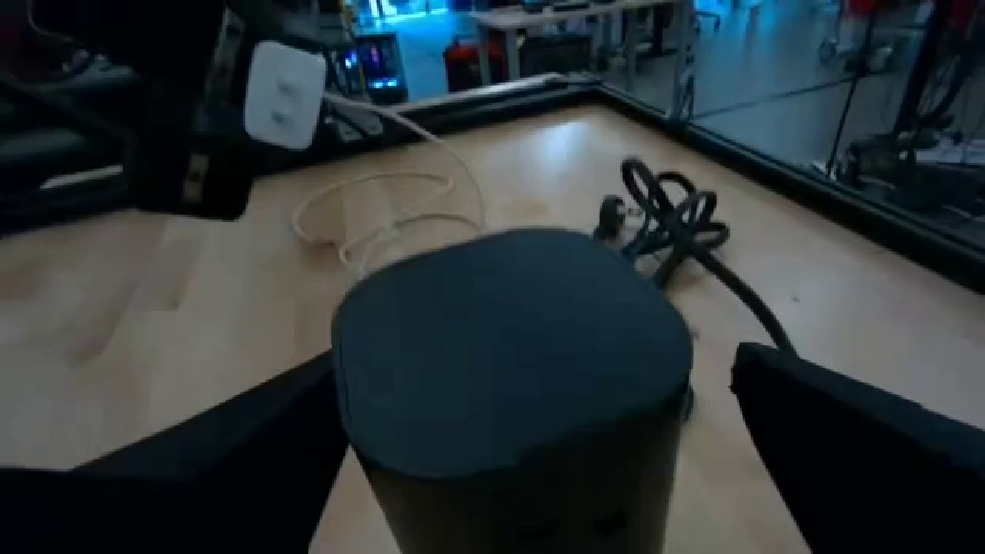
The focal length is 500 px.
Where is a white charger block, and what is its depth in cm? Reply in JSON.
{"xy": [285, 83], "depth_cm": 20.2}
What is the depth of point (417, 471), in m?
0.061
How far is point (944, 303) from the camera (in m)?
0.283
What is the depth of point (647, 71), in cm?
375.9
